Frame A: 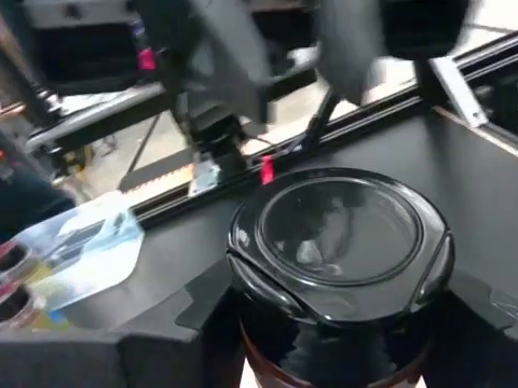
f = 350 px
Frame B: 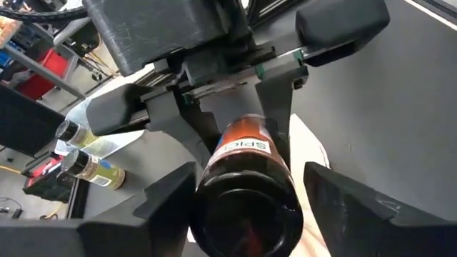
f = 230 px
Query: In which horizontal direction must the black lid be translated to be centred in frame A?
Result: left
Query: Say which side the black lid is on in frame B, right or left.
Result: left
